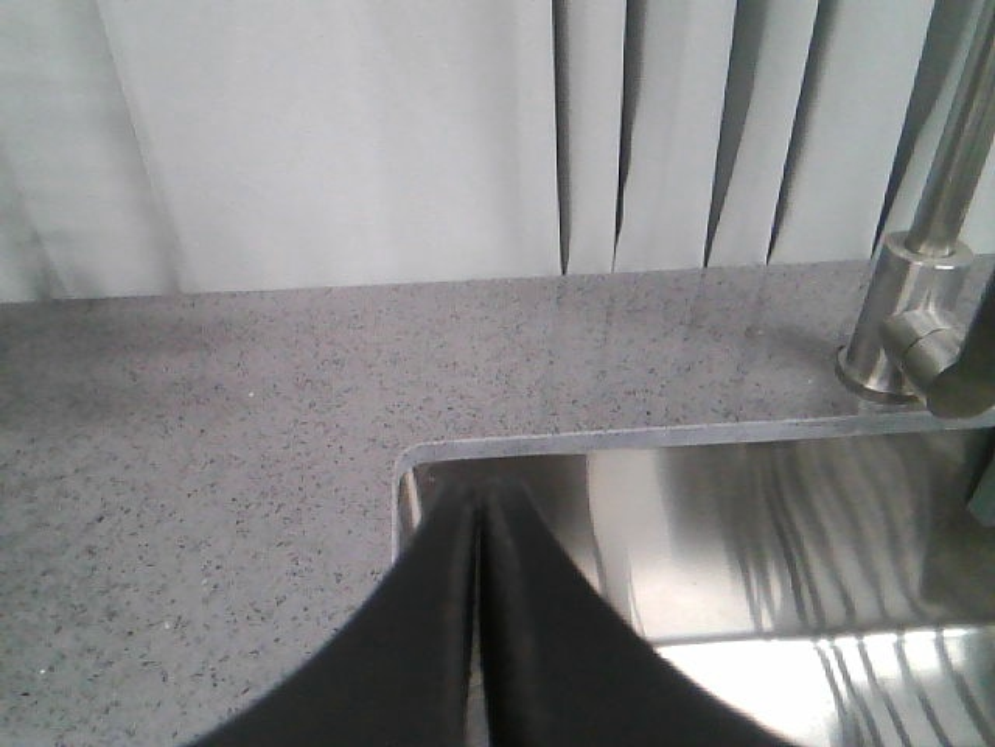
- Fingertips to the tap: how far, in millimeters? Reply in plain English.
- The Euclidean distance from the gripper fingertips to the tap is 379mm.
